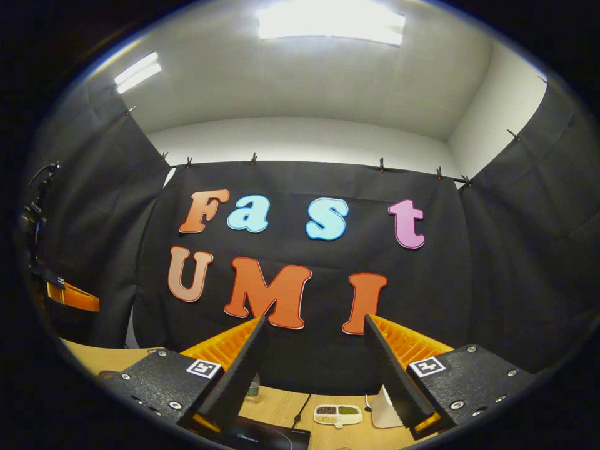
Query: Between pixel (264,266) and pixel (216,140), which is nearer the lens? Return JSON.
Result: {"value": "pixel (264,266)"}
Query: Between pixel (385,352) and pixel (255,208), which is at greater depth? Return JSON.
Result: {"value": "pixel (255,208)"}
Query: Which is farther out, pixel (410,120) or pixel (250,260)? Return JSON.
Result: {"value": "pixel (410,120)"}
